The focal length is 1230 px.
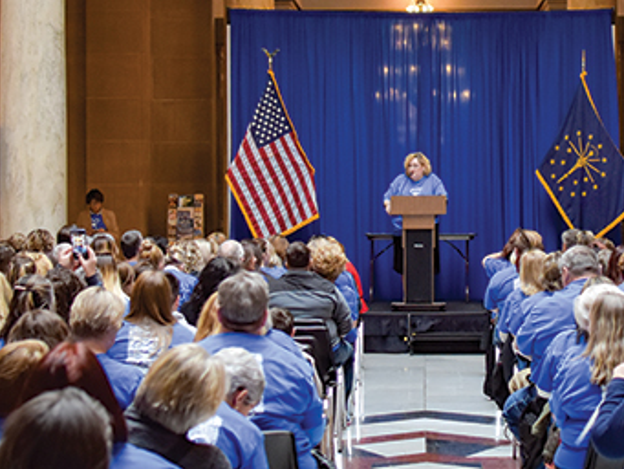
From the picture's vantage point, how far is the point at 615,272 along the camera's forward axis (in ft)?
25.2

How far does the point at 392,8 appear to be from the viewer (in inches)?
955

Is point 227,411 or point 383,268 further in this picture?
point 383,268

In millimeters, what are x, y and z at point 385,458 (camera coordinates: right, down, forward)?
(440, 1345, 7363)

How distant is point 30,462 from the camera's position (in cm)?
209

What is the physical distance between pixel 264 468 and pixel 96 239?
17.1 feet

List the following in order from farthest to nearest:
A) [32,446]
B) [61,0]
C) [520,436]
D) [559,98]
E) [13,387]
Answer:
[559,98] > [61,0] > [520,436] > [13,387] > [32,446]

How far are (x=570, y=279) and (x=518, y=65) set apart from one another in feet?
29.6

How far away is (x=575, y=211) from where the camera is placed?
14600 mm

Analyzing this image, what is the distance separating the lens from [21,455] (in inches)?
82.5

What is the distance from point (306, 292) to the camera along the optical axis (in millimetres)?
7317

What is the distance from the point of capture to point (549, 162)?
1480cm

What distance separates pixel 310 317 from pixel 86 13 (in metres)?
10.9

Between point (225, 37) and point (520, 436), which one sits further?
point (225, 37)

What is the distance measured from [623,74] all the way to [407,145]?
11.4 feet

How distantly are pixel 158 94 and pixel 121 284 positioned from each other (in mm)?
10586

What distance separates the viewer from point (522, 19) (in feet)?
50.0

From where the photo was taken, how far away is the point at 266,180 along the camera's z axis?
14.7 metres

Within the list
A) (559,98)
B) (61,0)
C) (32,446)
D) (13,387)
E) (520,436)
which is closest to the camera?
(32,446)

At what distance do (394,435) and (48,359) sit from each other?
5.49 m

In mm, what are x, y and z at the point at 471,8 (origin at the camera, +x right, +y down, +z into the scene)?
(3127, -4445, 23928)

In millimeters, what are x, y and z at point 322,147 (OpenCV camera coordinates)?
(142, -1091, 15443)
